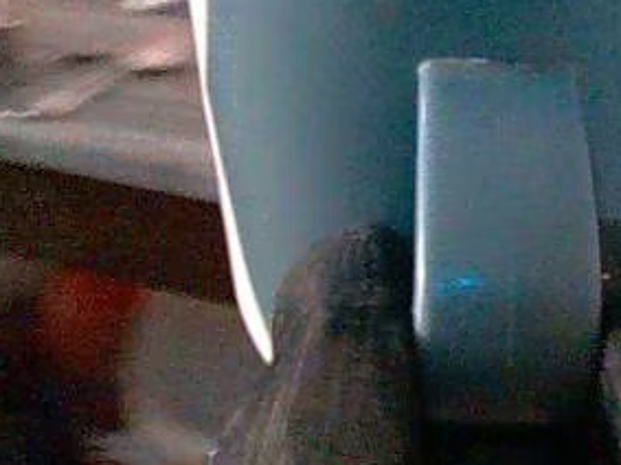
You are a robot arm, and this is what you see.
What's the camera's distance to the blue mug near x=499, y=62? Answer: 82 millimeters
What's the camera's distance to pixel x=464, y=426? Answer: 71 millimeters
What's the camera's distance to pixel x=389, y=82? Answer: 87 millimeters
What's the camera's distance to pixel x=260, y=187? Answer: 113 millimeters
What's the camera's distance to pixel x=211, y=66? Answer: 113 millimeters
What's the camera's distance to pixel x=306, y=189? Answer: 104 millimeters
